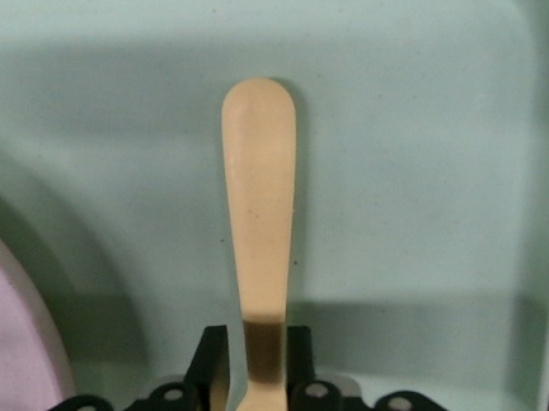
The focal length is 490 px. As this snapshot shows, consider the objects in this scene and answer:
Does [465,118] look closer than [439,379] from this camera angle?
Yes

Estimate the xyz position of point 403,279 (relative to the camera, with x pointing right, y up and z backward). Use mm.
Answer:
(41, -24, -157)

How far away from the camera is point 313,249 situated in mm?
160

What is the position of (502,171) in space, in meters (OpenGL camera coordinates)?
(0.067, 0.010, -0.143)

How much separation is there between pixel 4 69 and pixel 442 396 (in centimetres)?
18.1

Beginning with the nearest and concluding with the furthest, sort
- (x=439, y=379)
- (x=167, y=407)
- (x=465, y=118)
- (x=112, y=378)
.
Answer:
(x=167, y=407) → (x=465, y=118) → (x=439, y=379) → (x=112, y=378)

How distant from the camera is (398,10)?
135 mm

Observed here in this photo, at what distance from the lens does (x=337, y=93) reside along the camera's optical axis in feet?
0.474

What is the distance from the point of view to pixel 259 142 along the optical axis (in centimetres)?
13.9

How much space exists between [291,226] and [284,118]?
0.032 metres

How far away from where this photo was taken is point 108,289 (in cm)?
17.7

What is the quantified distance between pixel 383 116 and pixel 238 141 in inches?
1.72

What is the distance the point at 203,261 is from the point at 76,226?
4.6 cm

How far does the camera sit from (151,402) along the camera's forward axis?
119 mm

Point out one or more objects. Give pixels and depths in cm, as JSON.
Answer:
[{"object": "pale-yellow fork", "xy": [258, 198], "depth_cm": 14.3}]

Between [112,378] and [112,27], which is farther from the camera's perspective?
[112,378]

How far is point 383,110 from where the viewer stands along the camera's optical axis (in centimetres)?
14.4

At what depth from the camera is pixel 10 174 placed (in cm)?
17.1
